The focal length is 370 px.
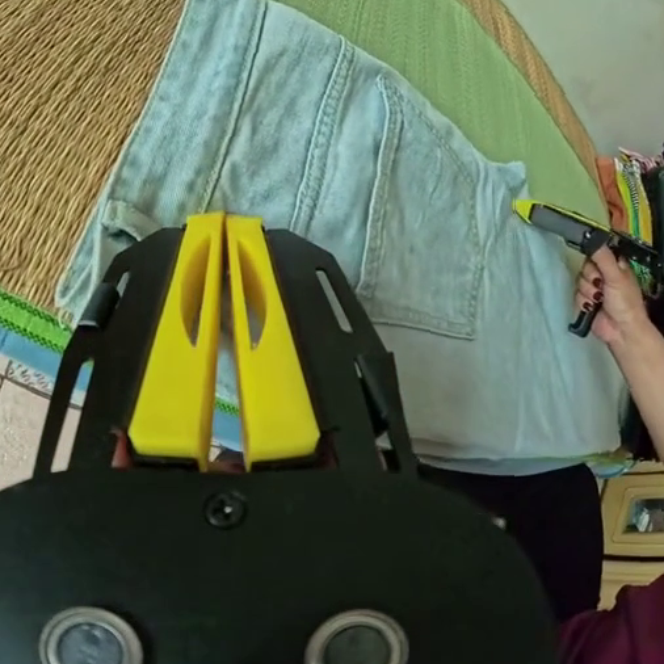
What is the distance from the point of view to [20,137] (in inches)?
8.19

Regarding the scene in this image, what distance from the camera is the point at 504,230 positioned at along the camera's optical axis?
59.9 cm

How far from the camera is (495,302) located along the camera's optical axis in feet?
1.888

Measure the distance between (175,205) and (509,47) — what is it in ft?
4.592

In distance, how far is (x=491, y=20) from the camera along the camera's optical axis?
3.257 feet

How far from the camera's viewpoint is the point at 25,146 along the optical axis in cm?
21.2

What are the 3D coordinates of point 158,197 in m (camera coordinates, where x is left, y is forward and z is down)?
(0.153, 0.287, -0.117)

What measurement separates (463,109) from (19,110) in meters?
0.801

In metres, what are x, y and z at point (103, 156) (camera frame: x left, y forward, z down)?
(0.205, 0.263, -0.154)

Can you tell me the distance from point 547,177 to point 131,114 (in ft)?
3.509

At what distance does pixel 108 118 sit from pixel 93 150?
4.0 cm

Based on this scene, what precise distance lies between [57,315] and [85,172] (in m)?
0.133

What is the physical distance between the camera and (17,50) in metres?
0.190

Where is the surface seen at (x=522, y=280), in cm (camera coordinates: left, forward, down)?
(-35.2, 64.9, -7.5)

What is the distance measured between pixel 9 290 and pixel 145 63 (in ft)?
0.915

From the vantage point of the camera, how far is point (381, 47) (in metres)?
0.549

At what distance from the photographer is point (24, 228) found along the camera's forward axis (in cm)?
22.0

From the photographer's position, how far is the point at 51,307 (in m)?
0.240
